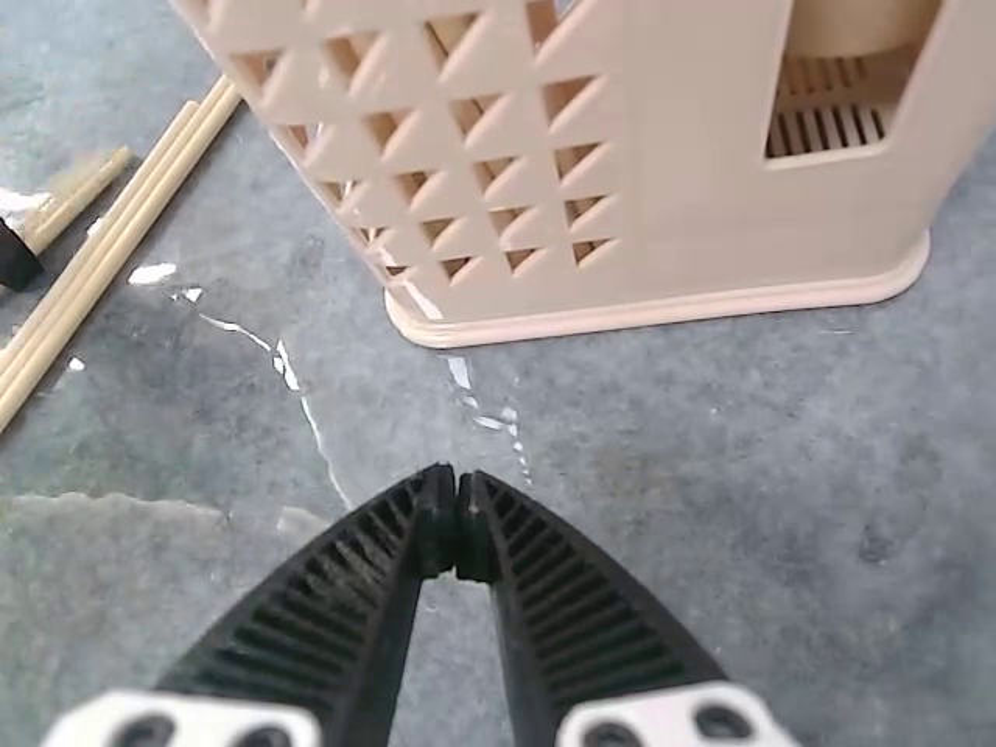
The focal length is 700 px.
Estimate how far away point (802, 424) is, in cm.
17.1
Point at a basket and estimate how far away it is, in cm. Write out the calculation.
Location: (623, 203)
Endpoints: (301, 174), (959, 174)
Apparent size = 959 - 301 = 658 px
Actual size ~ 13.0 cm
Depth = focal length * actual size / apparent size = 700 * 13.0 / 658 = 13.8 cm
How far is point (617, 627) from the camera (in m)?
0.089
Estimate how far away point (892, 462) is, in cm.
16.3
